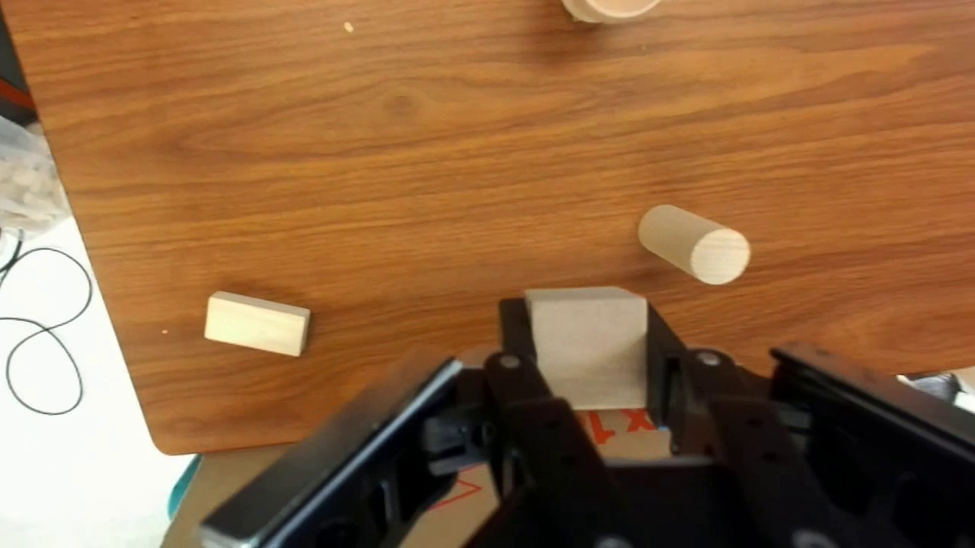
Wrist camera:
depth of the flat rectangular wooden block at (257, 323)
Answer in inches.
Roughly 14.4 in.
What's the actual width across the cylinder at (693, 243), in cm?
Around 3.2 cm across.
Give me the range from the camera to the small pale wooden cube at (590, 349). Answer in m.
Estimated at 0.157 m.
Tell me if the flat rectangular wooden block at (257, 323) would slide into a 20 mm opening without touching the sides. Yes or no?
no
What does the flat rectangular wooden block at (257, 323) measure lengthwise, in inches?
Somewhere around 2.6 in.
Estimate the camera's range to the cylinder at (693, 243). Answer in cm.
30.1 cm, roughly.
